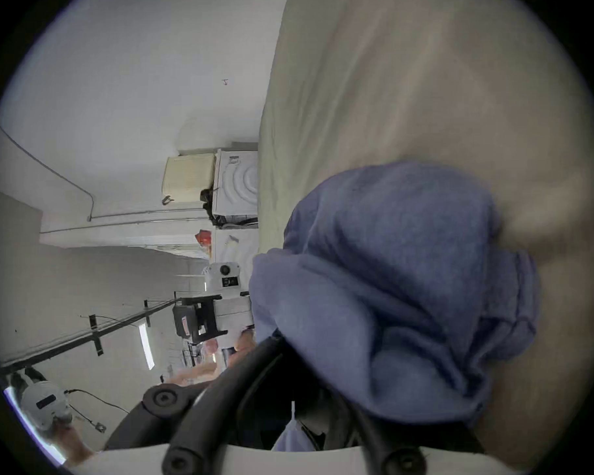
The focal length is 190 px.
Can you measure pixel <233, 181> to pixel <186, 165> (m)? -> 0.504 meters
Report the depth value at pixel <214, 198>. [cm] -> 123.0 centimeters
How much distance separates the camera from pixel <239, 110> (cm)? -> 105.3 centimeters
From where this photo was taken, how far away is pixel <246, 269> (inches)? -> 47.6 inches
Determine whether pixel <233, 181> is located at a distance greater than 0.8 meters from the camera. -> yep
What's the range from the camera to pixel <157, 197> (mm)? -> 1911 millimeters
